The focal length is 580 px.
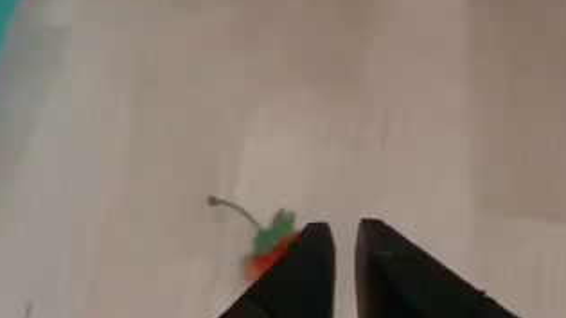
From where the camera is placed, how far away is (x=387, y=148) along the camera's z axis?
9.48 inches

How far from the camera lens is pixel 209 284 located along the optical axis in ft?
0.697

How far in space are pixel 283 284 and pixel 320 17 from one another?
21.7 cm

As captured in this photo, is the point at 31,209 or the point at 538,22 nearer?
the point at 31,209

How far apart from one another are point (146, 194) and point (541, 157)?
16.1 cm

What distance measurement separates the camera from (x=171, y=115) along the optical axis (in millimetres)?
251

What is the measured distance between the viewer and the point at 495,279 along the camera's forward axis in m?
0.212

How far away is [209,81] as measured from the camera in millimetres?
260

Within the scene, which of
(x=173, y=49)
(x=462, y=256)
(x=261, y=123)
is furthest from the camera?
(x=173, y=49)

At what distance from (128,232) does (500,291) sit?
0.457 ft

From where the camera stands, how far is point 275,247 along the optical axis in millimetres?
220

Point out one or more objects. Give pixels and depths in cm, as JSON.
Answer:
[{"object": "fruit", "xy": [270, 238], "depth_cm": 22.2}]

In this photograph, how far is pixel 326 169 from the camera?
23.6 cm

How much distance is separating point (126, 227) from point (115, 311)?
33mm

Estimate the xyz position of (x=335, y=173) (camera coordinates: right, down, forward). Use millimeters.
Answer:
(21, 6, 235)

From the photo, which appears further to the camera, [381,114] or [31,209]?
[381,114]

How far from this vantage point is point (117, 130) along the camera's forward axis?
0.248 m

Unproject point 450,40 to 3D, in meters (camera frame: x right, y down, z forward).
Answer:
(0.077, -0.055, 0.269)
